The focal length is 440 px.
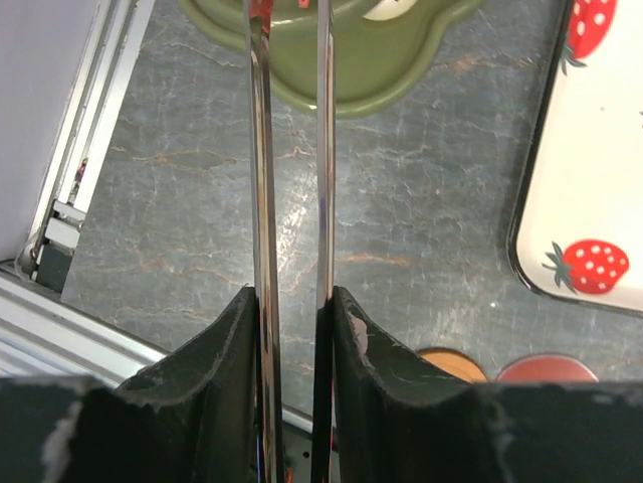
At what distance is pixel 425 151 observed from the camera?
366 millimetres

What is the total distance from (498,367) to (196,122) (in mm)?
339

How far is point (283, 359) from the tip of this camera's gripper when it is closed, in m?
0.263

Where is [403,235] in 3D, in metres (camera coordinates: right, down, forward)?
(0.069, -0.005, 0.375)

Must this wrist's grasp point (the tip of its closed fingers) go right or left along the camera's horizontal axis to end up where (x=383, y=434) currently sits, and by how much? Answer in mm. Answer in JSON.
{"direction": "right", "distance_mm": 17}

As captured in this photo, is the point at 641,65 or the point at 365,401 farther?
the point at 641,65

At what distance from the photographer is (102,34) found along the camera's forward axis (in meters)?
0.403

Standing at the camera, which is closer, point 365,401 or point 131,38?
point 365,401

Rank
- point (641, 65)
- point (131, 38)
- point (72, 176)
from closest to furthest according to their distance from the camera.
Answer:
point (641, 65), point (131, 38), point (72, 176)

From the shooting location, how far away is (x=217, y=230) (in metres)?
0.388

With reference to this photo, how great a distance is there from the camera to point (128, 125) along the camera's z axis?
38.6 cm

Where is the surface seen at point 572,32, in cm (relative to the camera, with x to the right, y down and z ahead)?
(19.2, -16.0, 34.0)

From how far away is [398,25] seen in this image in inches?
13.65

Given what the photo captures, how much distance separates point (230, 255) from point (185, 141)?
0.109m

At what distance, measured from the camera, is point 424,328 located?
1.252 feet

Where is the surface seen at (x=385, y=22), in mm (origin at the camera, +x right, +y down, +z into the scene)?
(50, -174, 348)

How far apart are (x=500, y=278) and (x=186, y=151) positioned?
0.293 meters

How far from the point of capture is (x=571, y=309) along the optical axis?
14.57 inches

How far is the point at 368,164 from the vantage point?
37.1cm

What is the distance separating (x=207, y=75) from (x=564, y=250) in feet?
1.093

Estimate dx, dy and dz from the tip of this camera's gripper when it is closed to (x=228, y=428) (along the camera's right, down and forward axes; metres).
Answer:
(-0.006, 0.012, -0.077)

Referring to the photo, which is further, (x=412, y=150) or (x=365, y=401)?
(x=412, y=150)

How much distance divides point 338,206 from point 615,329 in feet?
0.824

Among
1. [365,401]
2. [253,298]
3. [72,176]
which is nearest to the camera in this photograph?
[365,401]

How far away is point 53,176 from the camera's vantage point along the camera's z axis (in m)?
0.422

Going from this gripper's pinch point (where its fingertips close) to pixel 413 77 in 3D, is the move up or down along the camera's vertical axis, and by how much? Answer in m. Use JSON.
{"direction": "up", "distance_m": 0.148}
